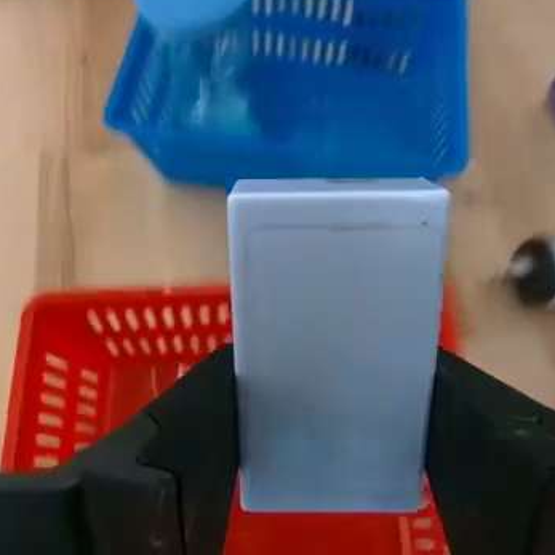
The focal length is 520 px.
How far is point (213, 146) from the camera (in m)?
0.222
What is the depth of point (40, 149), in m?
0.265
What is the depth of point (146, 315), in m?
0.188
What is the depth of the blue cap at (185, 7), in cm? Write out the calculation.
Real span ≈ 3.4 cm
Edges: (138, 7), (237, 7)
Span in the image = 237 - 138 = 99 px
Depth = focal length · real span / span in the image = 520 · 3.4 / 99 = 17.9 cm
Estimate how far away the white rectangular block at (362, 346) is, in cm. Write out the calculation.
Real span ≈ 3.3 cm
Edges: (235, 346), (437, 346)
Span in the image = 437 - 235 = 202 px
Depth = focal length · real span / span in the image = 520 · 3.3 / 202 = 8.5 cm
